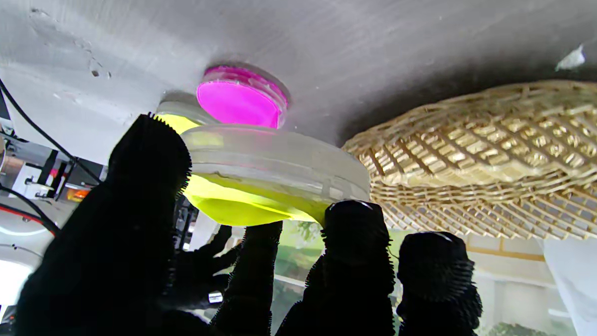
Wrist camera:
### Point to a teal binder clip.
I can't answer that: there isn't a teal binder clip in the photo.

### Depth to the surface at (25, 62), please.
32.0cm.

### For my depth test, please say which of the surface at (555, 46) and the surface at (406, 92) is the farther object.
The surface at (406, 92).

